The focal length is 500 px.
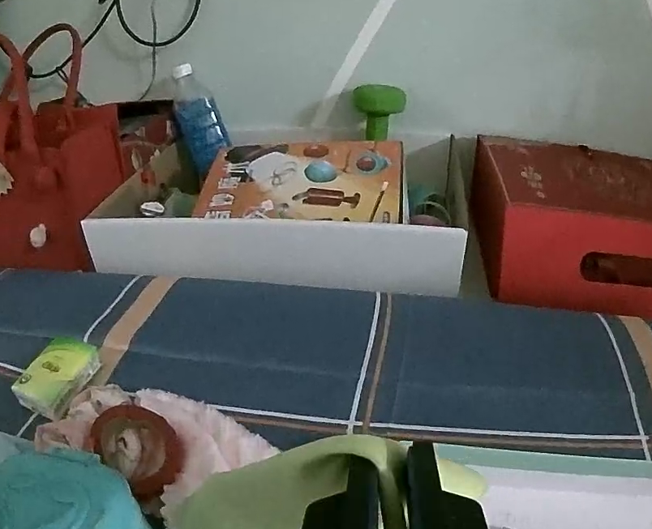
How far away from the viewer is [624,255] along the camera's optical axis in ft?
1.529

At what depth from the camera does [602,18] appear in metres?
0.559

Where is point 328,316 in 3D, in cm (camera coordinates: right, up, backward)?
(0.2, -4.2, -40.2)

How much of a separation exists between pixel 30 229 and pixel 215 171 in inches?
9.64

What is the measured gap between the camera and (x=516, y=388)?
32.3 centimetres

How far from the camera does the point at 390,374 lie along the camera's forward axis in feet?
1.122

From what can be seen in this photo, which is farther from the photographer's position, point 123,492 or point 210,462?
point 210,462

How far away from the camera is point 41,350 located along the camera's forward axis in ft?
1.237

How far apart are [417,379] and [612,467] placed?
14.8 centimetres

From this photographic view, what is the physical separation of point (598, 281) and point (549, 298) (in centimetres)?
6.0

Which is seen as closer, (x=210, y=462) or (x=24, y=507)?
(x=24, y=507)

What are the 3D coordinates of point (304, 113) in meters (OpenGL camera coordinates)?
(-0.036, 0.227, -0.725)

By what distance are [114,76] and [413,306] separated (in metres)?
0.628

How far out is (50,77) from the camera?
716 mm

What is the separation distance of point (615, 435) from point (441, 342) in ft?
0.487

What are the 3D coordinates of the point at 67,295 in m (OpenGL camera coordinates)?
(-0.258, -0.023, -0.448)

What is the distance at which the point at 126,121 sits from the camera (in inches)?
24.77

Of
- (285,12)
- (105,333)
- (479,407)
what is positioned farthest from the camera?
(285,12)

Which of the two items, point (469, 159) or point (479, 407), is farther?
point (469, 159)

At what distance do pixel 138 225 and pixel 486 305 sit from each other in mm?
351

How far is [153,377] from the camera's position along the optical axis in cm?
34.7

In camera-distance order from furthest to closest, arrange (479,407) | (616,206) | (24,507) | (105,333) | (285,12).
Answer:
(285,12)
(616,206)
(105,333)
(479,407)
(24,507)

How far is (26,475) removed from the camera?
0.181 meters
